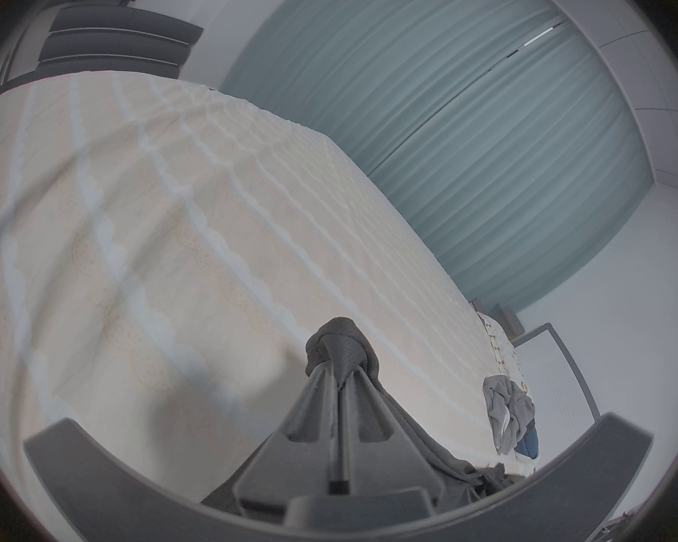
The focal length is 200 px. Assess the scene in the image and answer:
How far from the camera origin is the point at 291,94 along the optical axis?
4.170 ft

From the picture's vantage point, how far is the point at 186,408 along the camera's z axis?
7.3 cm

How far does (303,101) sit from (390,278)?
1714 mm

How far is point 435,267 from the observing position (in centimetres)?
82.7

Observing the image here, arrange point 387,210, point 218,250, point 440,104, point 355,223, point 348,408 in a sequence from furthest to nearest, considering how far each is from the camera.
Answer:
point 440,104
point 387,210
point 355,223
point 218,250
point 348,408

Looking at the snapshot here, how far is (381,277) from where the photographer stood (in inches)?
13.36

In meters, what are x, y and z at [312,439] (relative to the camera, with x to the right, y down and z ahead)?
(-0.008, 0.051, 0.048)

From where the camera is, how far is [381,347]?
0.23 metres

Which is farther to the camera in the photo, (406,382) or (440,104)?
(440,104)

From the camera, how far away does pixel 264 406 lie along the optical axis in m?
0.11

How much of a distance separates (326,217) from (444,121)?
4.569 ft

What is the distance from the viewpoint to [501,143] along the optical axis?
948 millimetres

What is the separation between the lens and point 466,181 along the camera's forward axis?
1154mm

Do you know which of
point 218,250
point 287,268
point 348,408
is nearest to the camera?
point 348,408

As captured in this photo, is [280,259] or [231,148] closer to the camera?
[280,259]

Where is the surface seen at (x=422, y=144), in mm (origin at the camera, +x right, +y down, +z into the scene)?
(584, -881, 1148)

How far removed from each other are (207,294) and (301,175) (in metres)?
0.31

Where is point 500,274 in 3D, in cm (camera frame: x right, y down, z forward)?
(135.6, 3.4, 135.7)

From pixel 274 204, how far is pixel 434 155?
1.39 m

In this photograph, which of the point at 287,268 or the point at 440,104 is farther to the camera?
the point at 440,104

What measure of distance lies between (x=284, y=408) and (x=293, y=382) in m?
0.02

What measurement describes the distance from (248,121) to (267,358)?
48.0 cm

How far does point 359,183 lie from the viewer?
690mm
